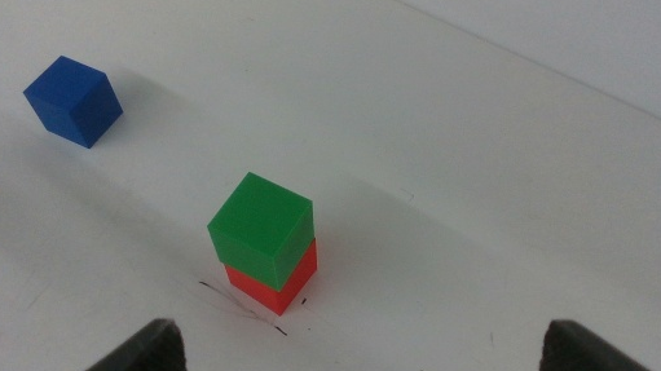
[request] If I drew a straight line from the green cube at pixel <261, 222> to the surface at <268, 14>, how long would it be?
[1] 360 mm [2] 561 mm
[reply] [1]
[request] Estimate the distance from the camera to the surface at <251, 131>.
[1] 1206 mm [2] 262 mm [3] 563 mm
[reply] [3]
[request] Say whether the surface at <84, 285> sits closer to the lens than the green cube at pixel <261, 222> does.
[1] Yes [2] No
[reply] [2]
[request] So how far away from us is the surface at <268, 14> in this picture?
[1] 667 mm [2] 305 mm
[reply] [1]
